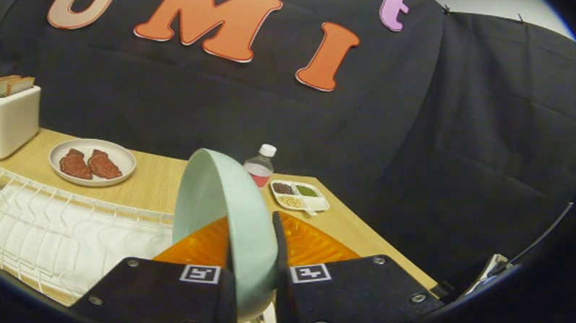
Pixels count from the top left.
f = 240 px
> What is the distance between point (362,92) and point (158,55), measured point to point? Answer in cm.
Approximately 64.7 cm.
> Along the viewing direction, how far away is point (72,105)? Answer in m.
Approximately 0.432 m.
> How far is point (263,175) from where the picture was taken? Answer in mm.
Approximately 465 mm.
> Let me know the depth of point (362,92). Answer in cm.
Approximately 74.9 cm.
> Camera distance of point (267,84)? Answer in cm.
Approximately 62.1 cm.
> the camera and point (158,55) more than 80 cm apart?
No.
